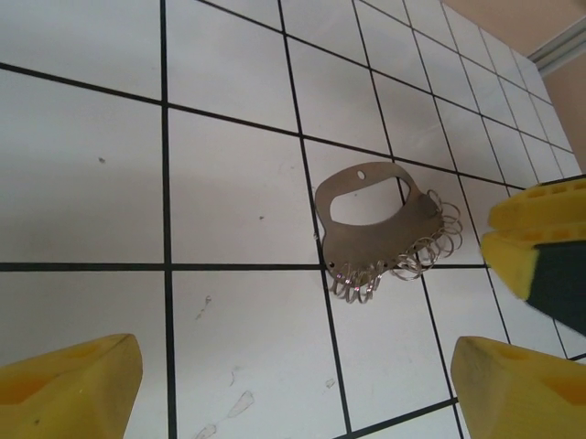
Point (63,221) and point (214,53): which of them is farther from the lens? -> point (214,53)
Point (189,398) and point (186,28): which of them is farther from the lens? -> point (186,28)
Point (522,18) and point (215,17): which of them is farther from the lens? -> point (522,18)
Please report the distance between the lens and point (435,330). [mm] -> 277 mm
